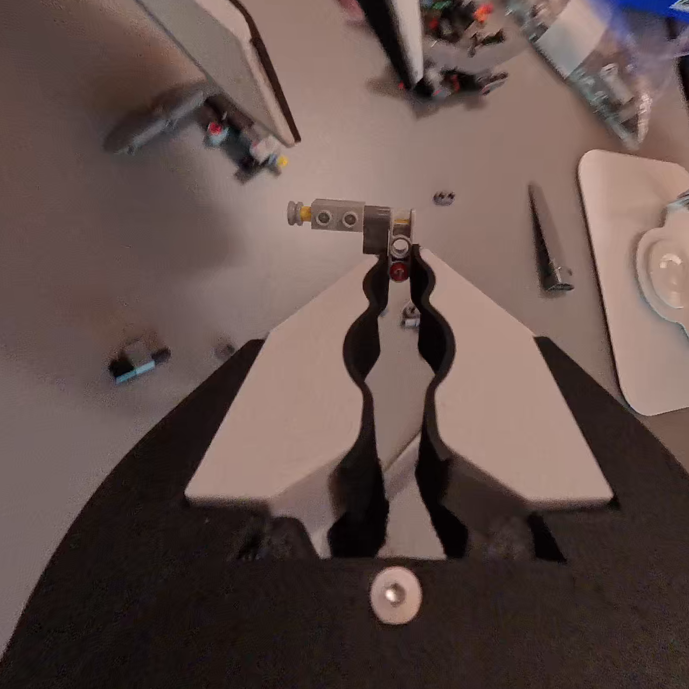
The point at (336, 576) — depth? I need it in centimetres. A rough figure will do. 6
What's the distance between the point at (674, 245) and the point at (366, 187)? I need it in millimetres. 288
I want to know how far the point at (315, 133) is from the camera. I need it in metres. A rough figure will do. 0.26
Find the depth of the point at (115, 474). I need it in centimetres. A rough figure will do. 7
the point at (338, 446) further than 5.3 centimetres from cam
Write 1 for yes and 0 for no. 1
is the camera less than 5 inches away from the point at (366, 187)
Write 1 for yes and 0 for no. 0
